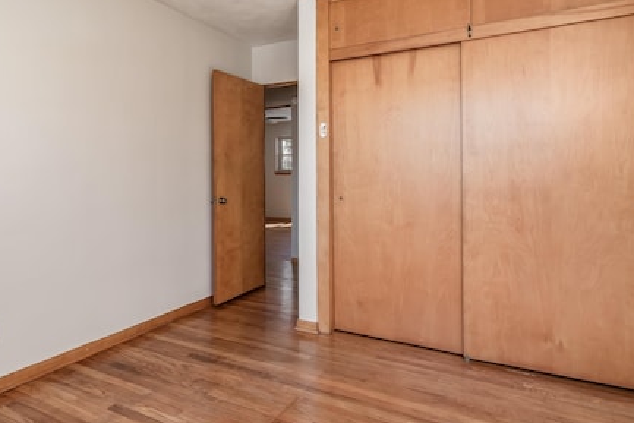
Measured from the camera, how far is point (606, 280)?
2.50m

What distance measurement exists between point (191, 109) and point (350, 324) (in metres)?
2.15

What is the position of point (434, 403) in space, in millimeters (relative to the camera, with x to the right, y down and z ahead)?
(579, 966, 2313)

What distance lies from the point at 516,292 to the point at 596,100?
116 cm

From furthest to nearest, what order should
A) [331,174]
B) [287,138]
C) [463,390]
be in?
[287,138] > [331,174] > [463,390]

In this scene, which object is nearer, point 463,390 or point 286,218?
point 463,390

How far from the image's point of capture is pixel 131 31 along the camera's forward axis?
285cm

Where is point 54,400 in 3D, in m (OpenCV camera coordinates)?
(-1.38, 0.98, 2.16)

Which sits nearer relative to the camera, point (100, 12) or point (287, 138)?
point (100, 12)

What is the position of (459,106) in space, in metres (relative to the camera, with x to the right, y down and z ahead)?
(0.89, -0.68, 2.76)

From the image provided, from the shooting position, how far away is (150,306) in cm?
317

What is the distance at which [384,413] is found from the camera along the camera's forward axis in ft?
7.19

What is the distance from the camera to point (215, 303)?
3.75 meters

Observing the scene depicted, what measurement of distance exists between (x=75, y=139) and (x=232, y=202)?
5.20 ft

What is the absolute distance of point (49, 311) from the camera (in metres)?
2.43

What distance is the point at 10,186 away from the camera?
85.4 inches

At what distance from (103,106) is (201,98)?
3.39 ft

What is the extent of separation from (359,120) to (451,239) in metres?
1.01

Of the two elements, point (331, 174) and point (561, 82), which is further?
point (331, 174)

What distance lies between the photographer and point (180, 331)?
3.18m

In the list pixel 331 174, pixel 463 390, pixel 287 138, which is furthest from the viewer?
pixel 287 138

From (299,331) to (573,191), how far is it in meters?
1.99

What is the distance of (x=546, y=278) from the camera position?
262 centimetres
